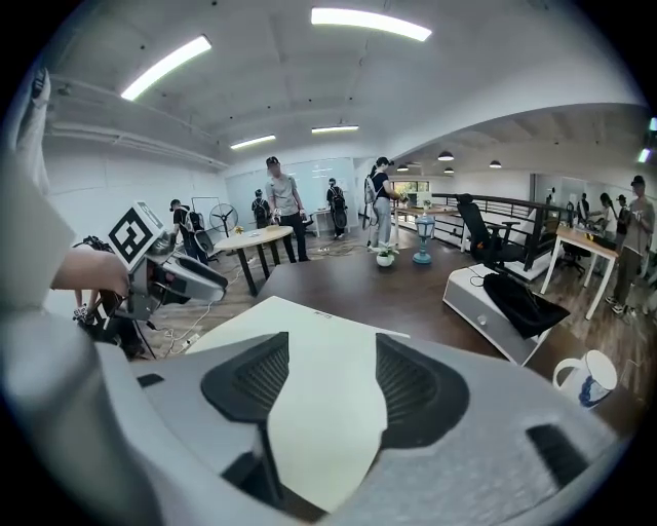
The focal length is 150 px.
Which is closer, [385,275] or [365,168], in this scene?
[385,275]

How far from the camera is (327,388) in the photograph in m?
0.196

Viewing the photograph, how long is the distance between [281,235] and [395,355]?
66.65 inches

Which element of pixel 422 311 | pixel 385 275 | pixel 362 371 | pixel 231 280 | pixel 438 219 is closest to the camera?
pixel 362 371

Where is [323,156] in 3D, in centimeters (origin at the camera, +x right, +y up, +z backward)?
(-20.0, 328.4, -445.5)

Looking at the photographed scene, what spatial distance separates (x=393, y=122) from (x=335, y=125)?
5.483 ft

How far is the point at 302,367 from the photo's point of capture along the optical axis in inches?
8.71

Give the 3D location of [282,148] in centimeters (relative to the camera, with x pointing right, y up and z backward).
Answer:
(-151.8, 353.4, -423.6)

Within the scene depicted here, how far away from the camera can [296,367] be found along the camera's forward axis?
22.2cm

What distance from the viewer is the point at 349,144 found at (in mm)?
4318

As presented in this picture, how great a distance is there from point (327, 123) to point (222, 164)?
359.8cm

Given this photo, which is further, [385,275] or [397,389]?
[385,275]

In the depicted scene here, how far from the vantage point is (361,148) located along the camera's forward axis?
14.418ft

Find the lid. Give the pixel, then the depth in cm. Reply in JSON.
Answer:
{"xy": [307, 360], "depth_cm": 22.7}

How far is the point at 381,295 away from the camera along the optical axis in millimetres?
426

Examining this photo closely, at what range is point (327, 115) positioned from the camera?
3.529 meters

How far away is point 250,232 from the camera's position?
2026 millimetres

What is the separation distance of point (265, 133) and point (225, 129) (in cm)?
124.2
